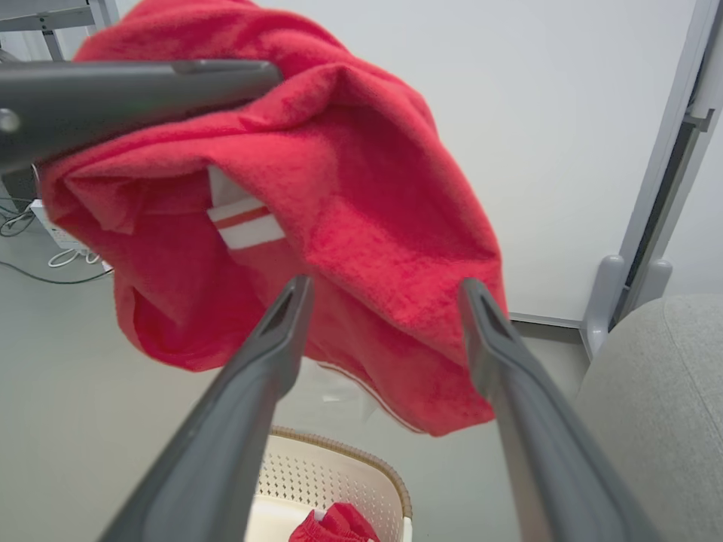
Tell me the distance between the camera and the spot at pixel [75, 197]. (in mm)
Answer:
approx. 95mm
Range to the spot at pixel [299, 409]? (in mm)
Answer:
approx. 695mm
Identify the one closer to the camera: the spot at pixel [666, 71] or the spot at pixel [706, 272].
Answer:
the spot at pixel [666, 71]
Is the spot at pixel [443, 302] further back in the scene than the spot at pixel [595, 373]?
Answer:
no
How far away from the viewer does the spot at pixel [539, 287] sit? (in mm)
Answer:
approx. 720mm
